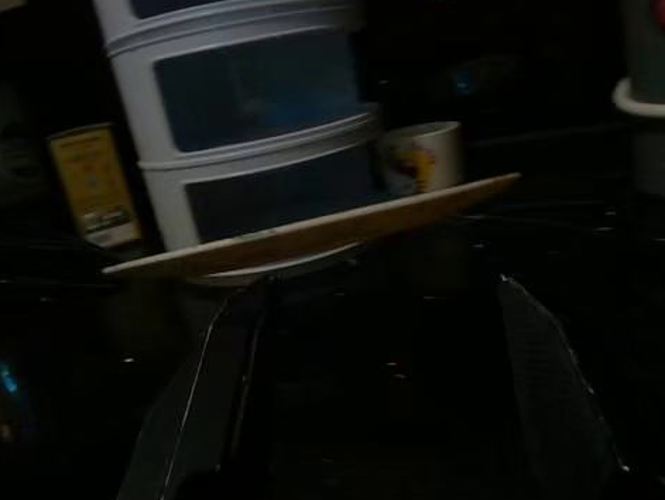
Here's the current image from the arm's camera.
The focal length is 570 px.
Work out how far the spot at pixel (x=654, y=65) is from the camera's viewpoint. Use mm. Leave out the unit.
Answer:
429
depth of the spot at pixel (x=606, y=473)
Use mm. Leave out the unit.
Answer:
69
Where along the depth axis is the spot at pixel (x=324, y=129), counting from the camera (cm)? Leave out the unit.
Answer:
45.7
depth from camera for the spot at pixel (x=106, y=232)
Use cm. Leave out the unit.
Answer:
67.7
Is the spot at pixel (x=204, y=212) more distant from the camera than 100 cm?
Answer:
No.
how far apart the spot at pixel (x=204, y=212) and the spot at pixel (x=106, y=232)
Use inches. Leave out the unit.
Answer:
10.0
